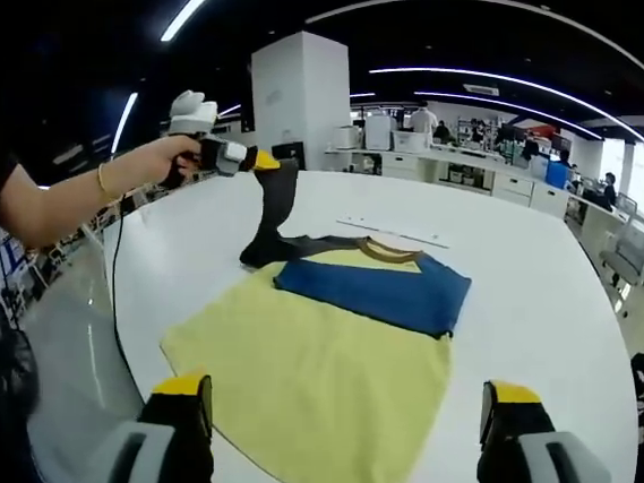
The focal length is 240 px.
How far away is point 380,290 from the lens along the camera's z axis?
34.4 centimetres

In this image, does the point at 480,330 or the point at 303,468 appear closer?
the point at 303,468

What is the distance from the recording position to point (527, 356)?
191 mm

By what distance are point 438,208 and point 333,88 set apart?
2.954 meters

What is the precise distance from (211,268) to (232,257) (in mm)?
56

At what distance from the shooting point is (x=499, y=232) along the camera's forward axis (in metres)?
0.507

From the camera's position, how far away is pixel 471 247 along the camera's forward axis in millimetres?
451

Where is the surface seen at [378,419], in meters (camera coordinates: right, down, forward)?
(0.051, 0.167, 0.175)

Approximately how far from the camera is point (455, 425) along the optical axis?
0.151 m

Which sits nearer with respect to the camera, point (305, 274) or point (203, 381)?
point (203, 381)

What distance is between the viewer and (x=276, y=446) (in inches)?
6.23

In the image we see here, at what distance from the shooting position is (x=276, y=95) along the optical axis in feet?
8.933

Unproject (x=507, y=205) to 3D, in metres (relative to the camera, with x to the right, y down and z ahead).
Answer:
(0.694, -0.164, 0.699)

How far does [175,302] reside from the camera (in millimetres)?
376

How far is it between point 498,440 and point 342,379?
7.87 inches

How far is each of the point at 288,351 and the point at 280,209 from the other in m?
0.217

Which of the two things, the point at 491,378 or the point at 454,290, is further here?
the point at 454,290
